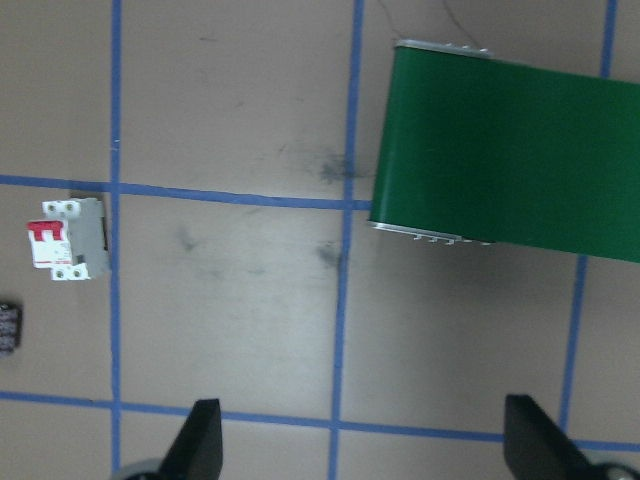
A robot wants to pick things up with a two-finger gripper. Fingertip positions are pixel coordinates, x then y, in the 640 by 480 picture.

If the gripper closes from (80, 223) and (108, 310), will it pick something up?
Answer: No

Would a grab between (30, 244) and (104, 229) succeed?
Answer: Yes

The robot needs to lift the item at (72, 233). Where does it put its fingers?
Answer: [[51, 196], [76, 285]]

